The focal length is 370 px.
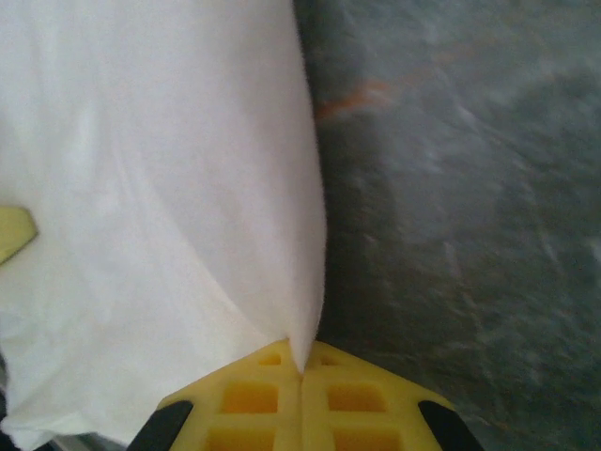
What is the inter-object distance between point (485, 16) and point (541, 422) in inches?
3.37

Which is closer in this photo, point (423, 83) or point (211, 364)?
point (423, 83)

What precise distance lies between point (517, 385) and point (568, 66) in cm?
6.6

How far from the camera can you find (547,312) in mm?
75

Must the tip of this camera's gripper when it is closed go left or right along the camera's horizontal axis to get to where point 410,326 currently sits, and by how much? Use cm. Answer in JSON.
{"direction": "right", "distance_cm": 2.6}

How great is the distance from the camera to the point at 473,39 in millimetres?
73

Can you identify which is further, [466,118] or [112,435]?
[112,435]

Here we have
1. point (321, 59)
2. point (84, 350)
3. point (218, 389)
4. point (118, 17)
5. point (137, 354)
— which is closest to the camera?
point (218, 389)

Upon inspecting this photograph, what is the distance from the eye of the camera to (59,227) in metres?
0.171

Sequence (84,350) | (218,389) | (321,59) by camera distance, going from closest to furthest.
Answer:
(218,389) → (321,59) → (84,350)

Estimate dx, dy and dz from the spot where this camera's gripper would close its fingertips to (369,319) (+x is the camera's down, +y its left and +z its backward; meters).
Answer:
(-0.009, -0.017, -0.005)

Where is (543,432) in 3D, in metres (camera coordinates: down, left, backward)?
(0.046, -0.052, -0.079)

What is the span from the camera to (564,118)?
67mm

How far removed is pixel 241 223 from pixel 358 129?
4.4 cm

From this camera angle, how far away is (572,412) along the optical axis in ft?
0.247

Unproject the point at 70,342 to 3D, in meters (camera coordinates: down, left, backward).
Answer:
(0.061, 0.118, -0.184)

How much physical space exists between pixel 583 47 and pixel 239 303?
105mm

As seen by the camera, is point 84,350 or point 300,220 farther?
point 84,350

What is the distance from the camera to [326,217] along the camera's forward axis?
101 millimetres

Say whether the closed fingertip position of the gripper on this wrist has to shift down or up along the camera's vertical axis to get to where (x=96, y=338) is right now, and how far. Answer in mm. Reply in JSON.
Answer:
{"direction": "down", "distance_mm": 20}

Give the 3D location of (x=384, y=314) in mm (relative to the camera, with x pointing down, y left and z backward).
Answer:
(24, -21, -96)

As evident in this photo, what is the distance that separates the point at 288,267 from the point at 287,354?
0.023 metres

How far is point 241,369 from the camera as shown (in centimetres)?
7.5

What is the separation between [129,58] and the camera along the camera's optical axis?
12.4cm

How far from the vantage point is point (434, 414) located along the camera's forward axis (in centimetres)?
5.9

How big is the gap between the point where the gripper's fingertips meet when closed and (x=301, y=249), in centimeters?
2.8

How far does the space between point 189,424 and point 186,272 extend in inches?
3.04
